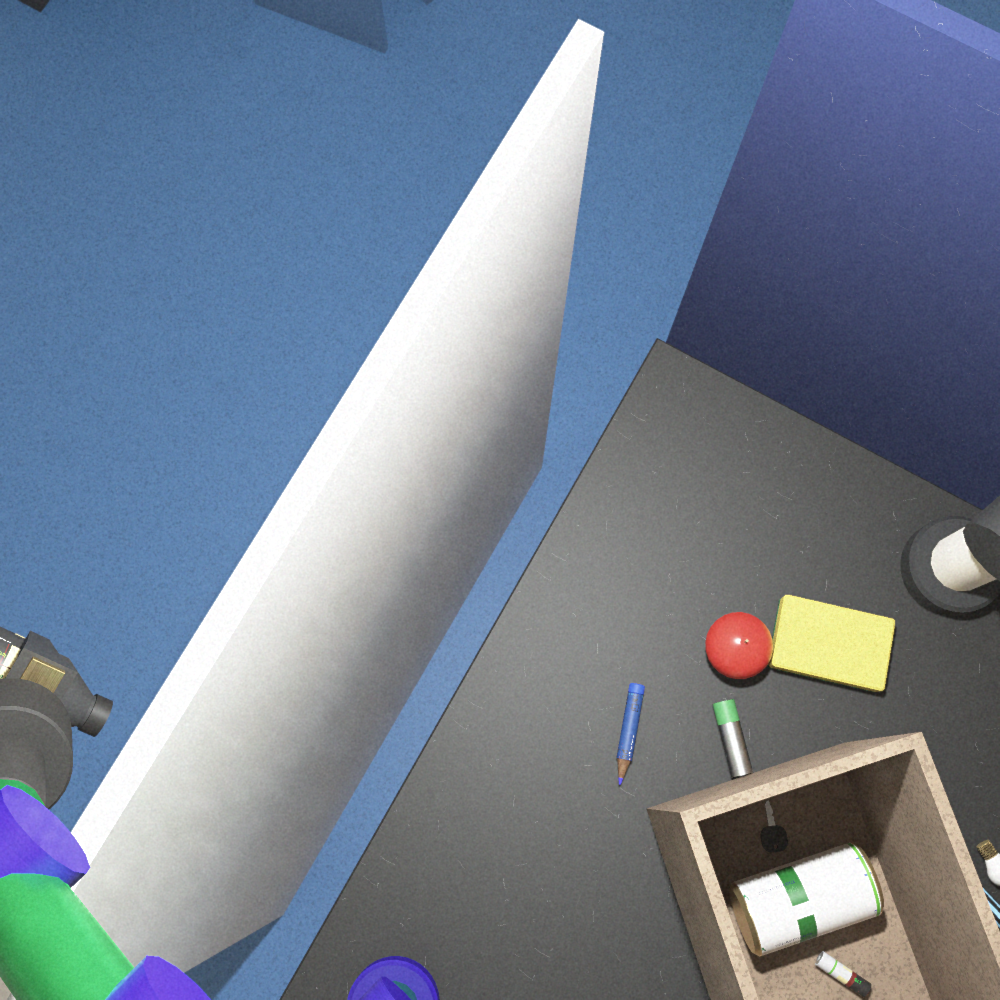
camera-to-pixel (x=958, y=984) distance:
1.042 m.
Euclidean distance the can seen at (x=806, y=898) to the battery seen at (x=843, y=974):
0.096 m.
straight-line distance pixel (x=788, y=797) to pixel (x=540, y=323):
0.522 m.
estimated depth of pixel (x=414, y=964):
1.117 m.
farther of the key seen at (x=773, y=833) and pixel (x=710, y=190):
Pixel (x=710, y=190).
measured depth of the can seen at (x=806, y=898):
1.090 m.
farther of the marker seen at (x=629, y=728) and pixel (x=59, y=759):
The marker seen at (x=629, y=728).
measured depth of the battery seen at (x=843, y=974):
1.124 m.
